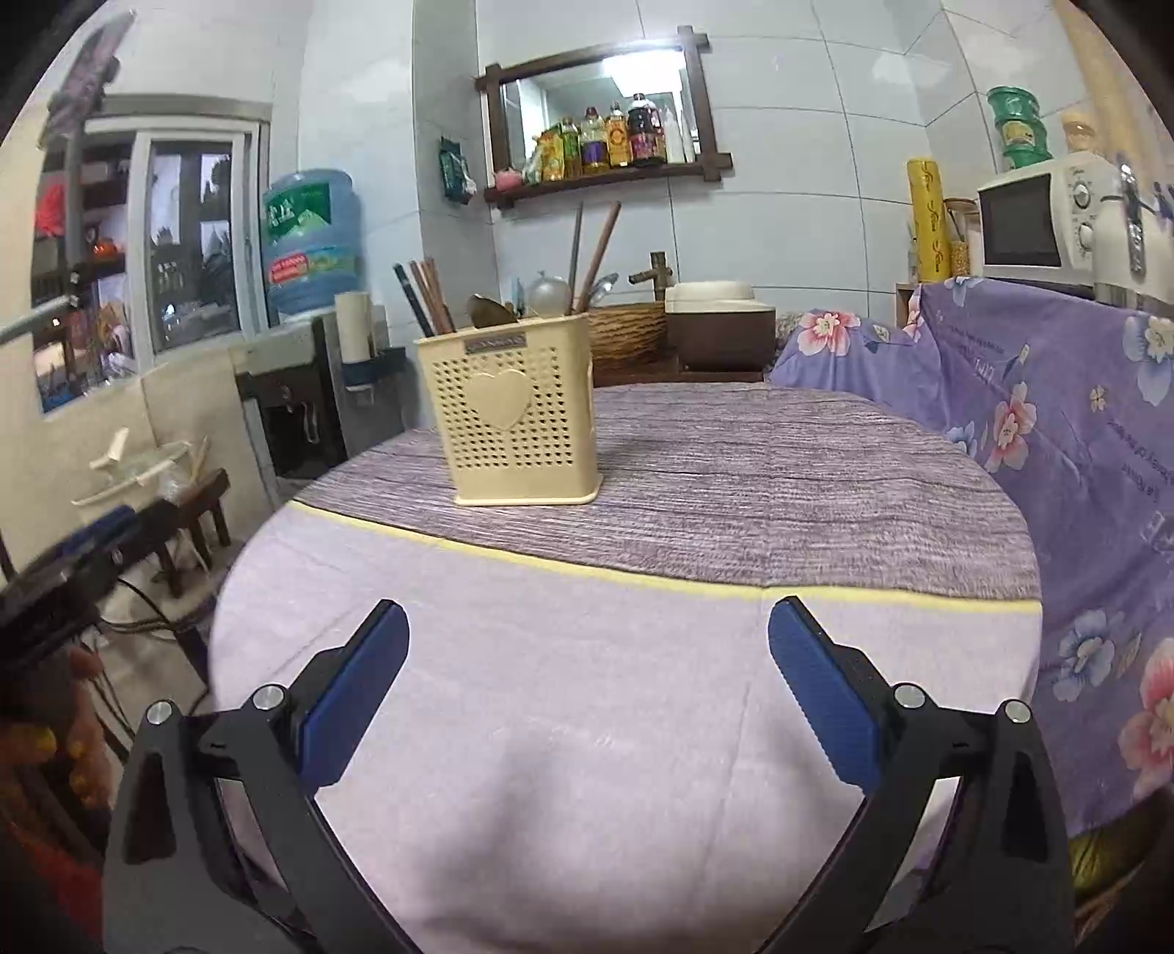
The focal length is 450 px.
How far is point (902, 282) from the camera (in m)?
1.041
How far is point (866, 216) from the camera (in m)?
1.000
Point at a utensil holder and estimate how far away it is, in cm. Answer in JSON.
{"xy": [511, 389], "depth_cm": 35.0}
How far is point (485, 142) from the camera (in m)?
1.198
